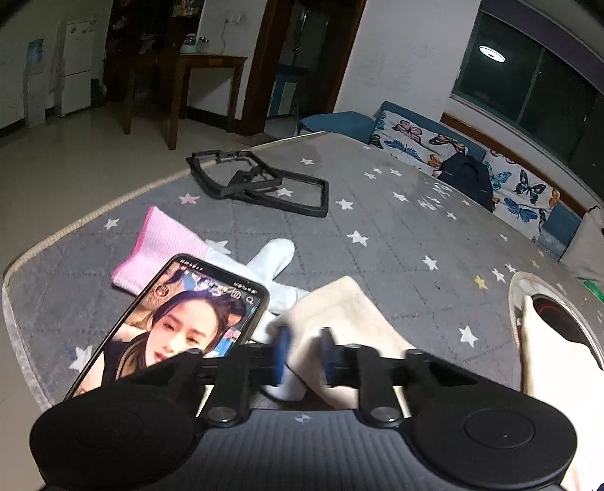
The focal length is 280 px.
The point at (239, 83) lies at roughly 7.1 feet from the camera.
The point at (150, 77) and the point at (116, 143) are 5.4 feet apart.
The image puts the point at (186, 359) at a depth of 0.3 feet.
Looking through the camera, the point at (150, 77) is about 8.8 feet away.
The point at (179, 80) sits 5.2 feet from the camera.
